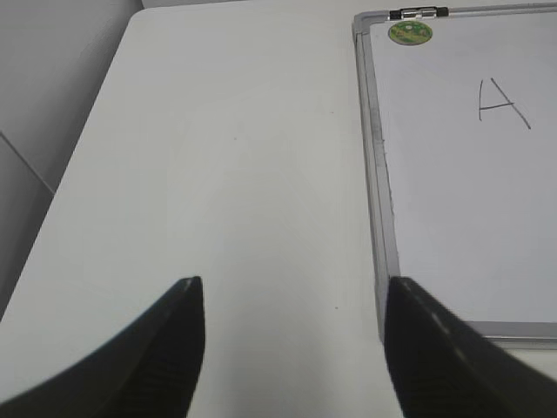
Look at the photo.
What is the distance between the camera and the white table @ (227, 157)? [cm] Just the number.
47.8
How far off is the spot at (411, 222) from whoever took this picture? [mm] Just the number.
399
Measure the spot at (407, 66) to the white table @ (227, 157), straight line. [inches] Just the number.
10.0
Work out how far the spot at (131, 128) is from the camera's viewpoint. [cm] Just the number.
52.3
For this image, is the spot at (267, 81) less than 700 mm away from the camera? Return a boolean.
True
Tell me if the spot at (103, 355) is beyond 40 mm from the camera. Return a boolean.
True
